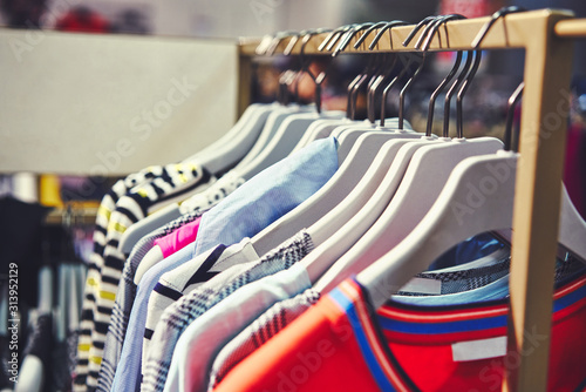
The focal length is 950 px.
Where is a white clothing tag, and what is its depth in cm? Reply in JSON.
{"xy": [479, 349], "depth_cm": 85.0}
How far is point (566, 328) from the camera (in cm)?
89.7
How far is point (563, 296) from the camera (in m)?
0.886
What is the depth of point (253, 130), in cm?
123.9
